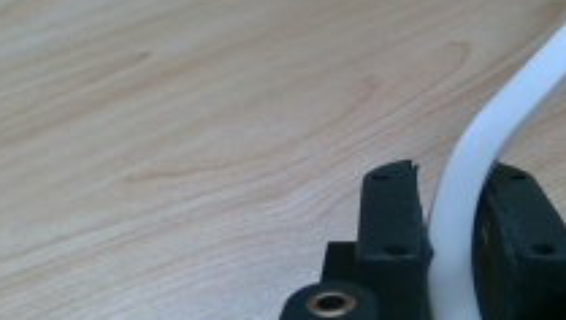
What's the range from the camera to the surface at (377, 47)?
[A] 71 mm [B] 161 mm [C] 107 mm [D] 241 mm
D
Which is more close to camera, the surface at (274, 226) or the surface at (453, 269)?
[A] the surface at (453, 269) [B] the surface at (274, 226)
A
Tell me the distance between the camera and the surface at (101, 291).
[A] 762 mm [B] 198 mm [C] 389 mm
B
